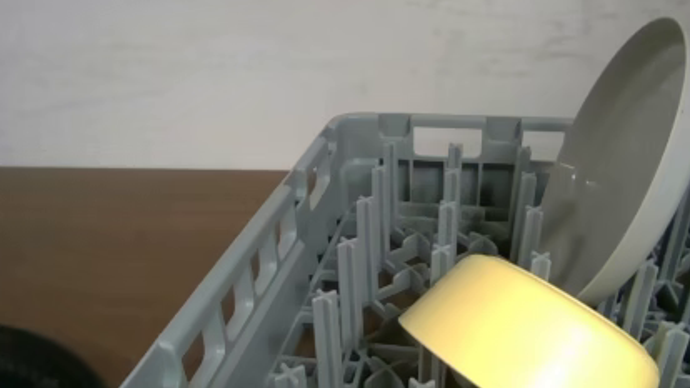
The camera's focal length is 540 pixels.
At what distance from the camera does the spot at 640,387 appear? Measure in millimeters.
approximately 192 mm
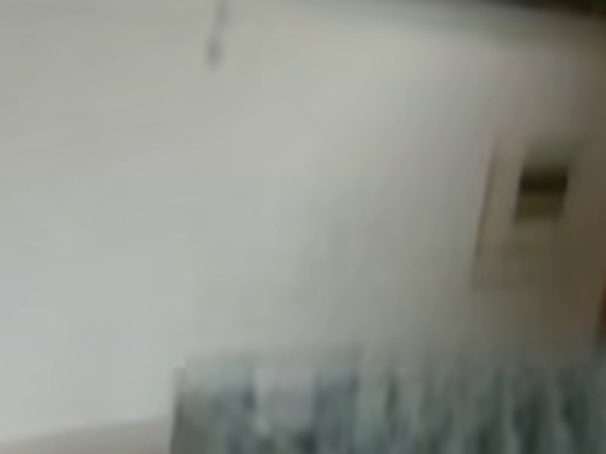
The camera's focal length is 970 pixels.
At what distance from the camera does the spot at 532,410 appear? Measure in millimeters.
approximately 812 mm
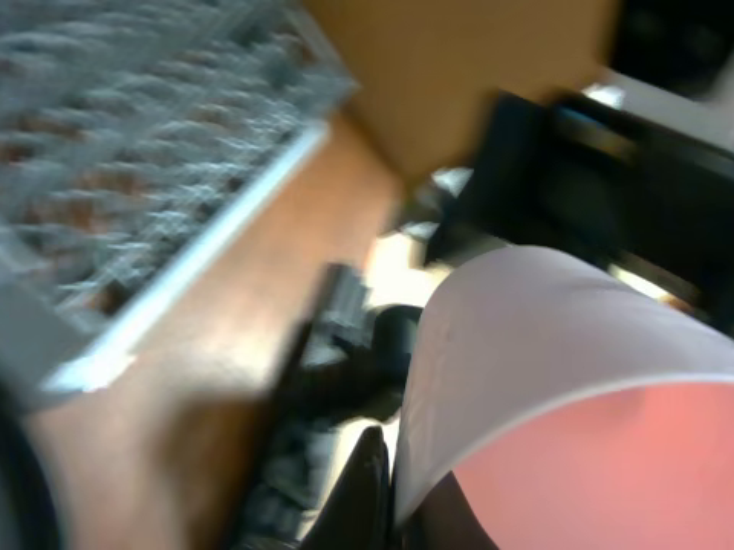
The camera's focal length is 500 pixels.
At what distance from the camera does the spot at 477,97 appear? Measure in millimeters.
approximately 787 mm
